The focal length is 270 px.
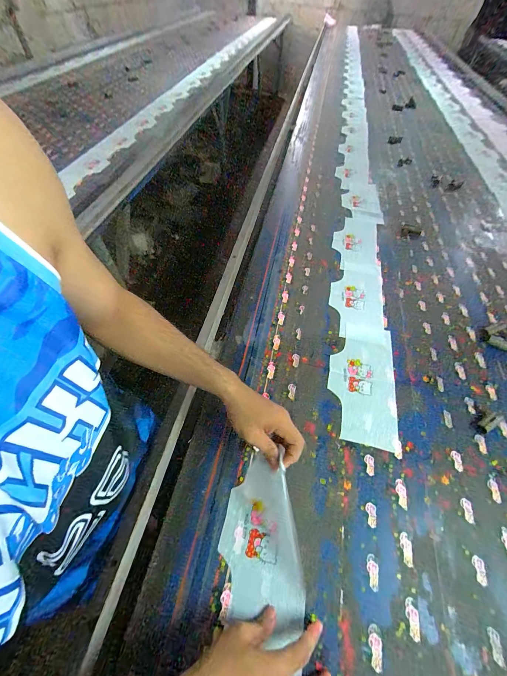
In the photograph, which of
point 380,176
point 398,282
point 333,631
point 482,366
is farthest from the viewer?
point 380,176

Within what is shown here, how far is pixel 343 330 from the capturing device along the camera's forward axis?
67.2 cm

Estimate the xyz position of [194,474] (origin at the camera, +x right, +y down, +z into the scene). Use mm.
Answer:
(-102, 236, 474)

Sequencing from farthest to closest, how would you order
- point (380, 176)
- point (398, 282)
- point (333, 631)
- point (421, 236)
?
point (380, 176) → point (421, 236) → point (398, 282) → point (333, 631)

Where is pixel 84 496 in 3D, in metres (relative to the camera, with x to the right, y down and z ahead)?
(-0.190, 0.179, 0.309)

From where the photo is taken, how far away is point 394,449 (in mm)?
506

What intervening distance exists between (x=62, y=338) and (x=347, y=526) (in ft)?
1.568

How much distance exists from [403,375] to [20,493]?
2.091 ft

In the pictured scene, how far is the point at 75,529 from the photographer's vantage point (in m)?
0.310

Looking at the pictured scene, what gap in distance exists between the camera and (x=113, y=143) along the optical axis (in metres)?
1.298

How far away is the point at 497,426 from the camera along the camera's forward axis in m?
0.525

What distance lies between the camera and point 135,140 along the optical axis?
55.81 inches

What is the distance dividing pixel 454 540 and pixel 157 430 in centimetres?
50.8

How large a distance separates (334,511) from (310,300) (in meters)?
0.481

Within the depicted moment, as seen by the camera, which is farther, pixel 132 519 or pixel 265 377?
pixel 265 377

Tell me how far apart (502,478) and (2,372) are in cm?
70.6

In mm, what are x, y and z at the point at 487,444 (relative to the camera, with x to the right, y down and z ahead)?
(436, 199, 510)

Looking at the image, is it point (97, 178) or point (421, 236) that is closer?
point (421, 236)

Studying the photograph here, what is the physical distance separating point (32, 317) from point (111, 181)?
4.377ft

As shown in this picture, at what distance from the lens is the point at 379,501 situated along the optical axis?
45.5 centimetres

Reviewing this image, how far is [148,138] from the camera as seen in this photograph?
1444 millimetres

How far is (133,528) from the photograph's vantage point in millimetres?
422

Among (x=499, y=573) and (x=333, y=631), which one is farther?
(x=499, y=573)
